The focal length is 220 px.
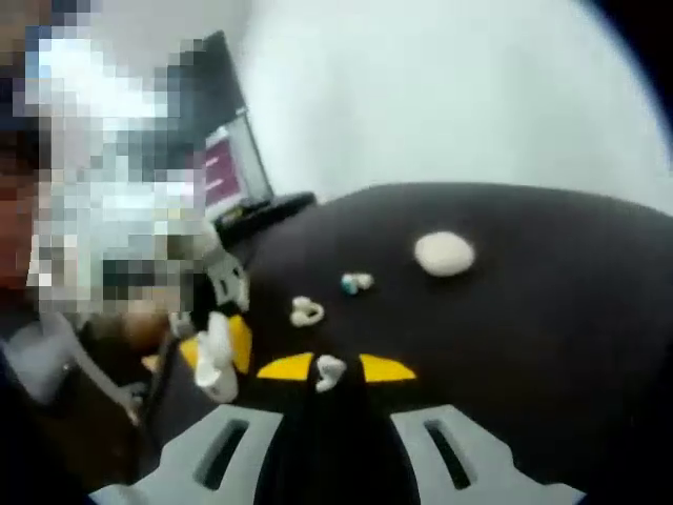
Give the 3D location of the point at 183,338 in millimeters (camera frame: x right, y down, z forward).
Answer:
(-147, 81, 166)

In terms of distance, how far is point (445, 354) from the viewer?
114 mm

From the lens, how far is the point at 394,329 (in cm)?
14.8

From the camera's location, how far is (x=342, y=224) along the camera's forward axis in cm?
44.2

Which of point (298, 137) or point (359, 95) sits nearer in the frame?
point (359, 95)

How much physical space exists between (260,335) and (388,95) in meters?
0.682

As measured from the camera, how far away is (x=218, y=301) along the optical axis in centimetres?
18.4

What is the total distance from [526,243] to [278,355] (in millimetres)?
263

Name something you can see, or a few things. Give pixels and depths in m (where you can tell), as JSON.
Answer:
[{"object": "black table", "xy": [548, 346]}, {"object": "white earphone", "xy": [329, 370], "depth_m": 0.120}]

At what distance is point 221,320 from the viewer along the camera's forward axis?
14.6 cm

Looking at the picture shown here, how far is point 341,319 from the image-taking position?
0.179 metres

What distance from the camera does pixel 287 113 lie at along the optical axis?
107.8 centimetres

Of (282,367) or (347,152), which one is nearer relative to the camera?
(282,367)

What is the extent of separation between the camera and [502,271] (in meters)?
0.155

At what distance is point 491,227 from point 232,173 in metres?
0.725

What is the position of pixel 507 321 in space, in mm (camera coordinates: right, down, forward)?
(114, 45, 111)

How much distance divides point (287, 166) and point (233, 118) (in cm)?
96.6
